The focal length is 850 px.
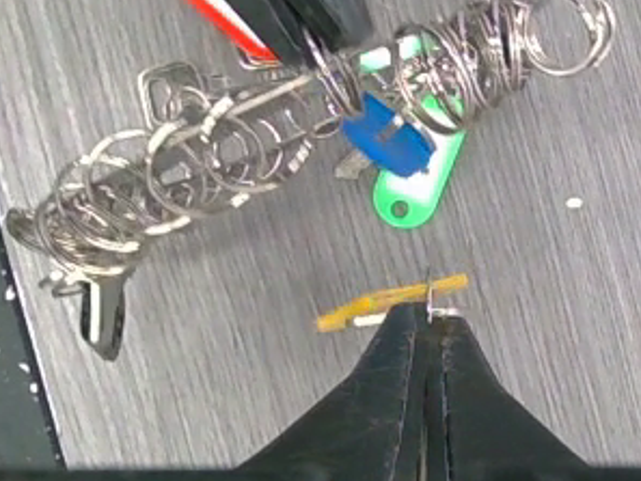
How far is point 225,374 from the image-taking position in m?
0.29

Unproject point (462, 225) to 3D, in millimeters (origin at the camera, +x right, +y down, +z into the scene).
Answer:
(50, -5, 294)

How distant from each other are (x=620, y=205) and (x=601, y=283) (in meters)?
0.03

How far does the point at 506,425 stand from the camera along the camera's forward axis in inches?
3.52

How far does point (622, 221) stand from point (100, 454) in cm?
19.6

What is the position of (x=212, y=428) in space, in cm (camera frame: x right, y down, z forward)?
(-3.5, 6.2, 28.9)

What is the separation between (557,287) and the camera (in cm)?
29.7

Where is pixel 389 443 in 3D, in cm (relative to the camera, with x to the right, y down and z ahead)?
(0.7, 2.1, 8.6)

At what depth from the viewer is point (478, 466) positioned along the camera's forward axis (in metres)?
0.08

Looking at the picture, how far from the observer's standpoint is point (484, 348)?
295 millimetres

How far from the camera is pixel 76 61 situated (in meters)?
0.29

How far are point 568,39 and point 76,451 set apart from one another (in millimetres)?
219

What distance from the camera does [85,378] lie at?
0.29m

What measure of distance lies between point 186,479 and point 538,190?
0.28 m

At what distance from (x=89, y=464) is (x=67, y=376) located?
0.03 meters

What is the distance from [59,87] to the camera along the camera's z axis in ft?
0.94

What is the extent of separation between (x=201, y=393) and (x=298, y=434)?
0.20m

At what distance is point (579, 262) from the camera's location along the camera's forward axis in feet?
0.97
